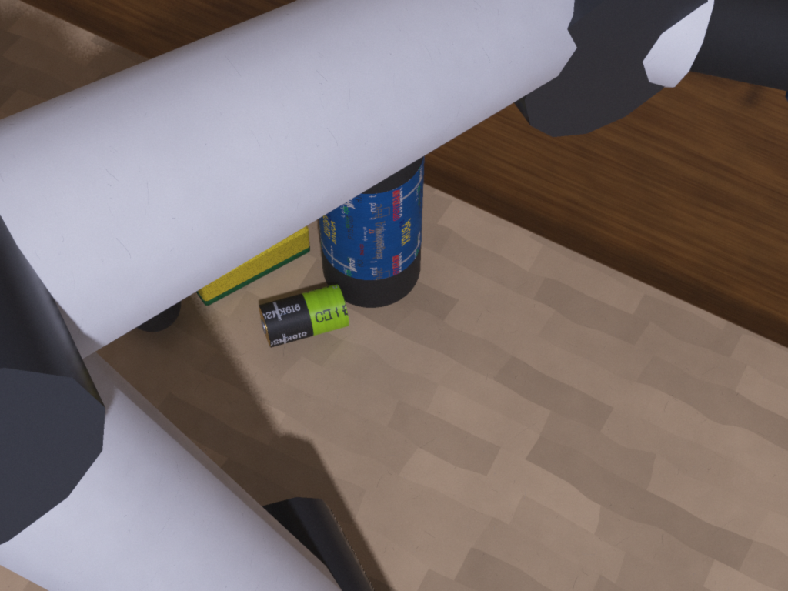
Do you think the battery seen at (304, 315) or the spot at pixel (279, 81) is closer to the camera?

The spot at pixel (279, 81).

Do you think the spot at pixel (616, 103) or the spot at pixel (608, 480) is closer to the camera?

The spot at pixel (616, 103).

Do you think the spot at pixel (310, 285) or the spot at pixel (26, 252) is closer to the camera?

The spot at pixel (26, 252).

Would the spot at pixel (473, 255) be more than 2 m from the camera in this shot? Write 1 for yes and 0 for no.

0

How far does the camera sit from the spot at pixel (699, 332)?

1.112 m.

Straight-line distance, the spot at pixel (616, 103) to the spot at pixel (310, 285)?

0.416 m.

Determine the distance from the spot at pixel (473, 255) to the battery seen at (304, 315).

0.150 m.

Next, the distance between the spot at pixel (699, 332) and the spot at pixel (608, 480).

0.145 m.

